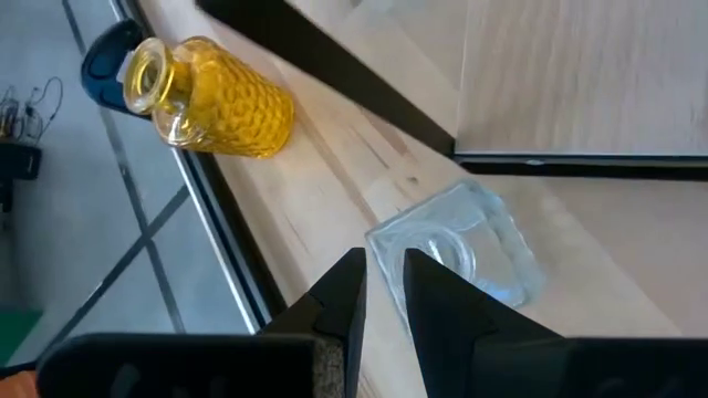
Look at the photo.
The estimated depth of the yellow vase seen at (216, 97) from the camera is 8.5 inches.
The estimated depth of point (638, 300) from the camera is 6.4 inches.
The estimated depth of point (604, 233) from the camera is 6.7 inches.
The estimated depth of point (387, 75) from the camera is 9.5 inches.
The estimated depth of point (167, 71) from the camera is 8.0 inches.
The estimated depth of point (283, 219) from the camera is 10.8 inches.
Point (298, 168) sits 10.7 inches from the camera.
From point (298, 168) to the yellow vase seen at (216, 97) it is 3.1 inches.
